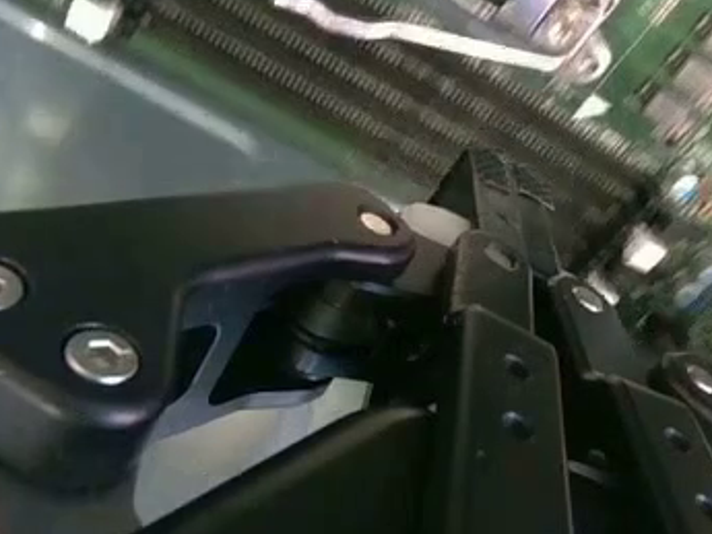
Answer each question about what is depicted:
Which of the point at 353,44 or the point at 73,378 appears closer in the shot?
the point at 73,378

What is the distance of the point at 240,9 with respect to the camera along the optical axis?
0.652ft

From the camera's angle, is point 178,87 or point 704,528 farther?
point 178,87

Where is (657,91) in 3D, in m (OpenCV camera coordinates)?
(0.076, -0.044, 0.198)

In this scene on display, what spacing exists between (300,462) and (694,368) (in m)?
0.067

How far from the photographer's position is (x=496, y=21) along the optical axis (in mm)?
190

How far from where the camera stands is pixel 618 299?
24.3cm

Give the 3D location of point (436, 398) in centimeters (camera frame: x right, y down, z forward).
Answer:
(0.9, 1.4, 8.9)

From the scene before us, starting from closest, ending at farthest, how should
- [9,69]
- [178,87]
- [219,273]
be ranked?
[219,273]
[9,69]
[178,87]

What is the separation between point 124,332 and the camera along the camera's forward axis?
0.076 m

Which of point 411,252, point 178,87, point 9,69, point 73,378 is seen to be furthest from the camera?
point 178,87

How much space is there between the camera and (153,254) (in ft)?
0.284

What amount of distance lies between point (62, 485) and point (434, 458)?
0.107ft

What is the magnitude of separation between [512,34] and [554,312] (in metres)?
0.097

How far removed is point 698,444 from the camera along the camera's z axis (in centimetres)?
9.1

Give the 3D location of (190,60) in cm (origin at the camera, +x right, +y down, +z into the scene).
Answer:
(-4.1, -5.2, 20.9)

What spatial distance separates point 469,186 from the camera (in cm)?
14.1

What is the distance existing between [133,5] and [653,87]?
4.98 inches

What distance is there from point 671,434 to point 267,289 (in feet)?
0.163

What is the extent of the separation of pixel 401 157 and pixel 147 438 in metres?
0.156

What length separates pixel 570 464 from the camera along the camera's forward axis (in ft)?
0.297

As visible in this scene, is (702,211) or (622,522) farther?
(702,211)

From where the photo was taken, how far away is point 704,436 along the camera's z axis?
94 millimetres
